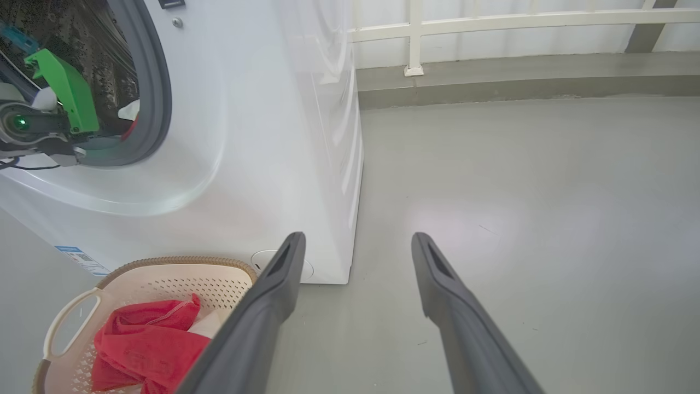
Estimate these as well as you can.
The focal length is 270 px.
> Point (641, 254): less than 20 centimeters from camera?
No
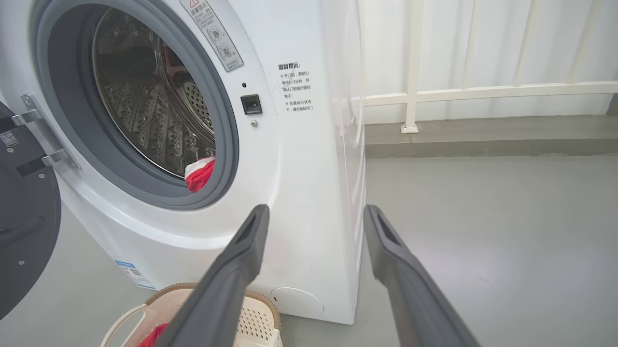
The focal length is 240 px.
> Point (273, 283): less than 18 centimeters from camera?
No
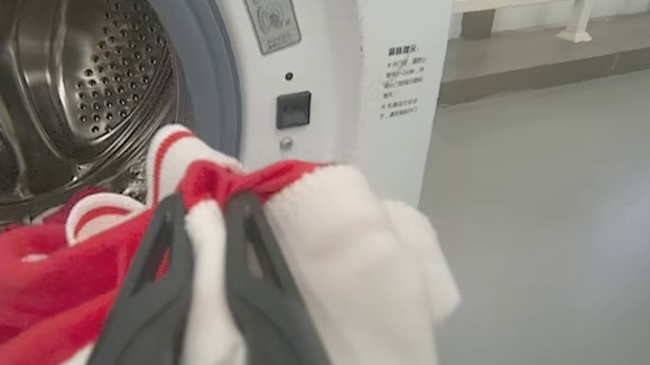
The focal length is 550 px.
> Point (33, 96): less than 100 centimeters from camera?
Yes
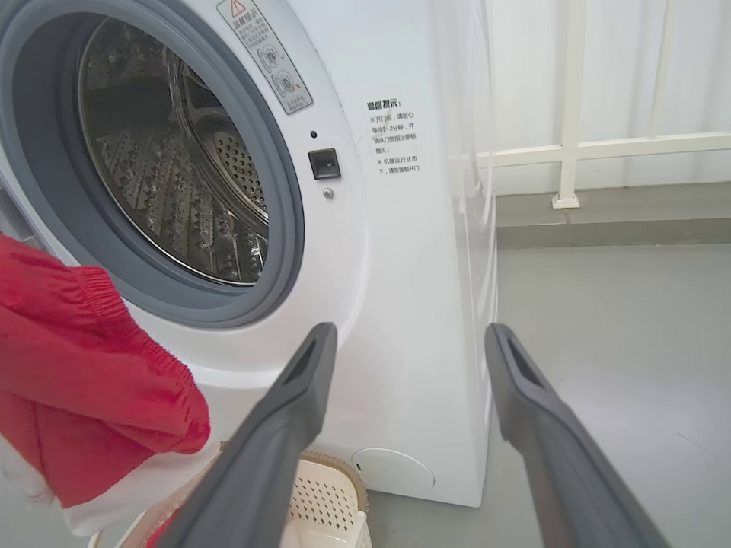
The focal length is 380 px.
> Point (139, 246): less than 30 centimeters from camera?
No
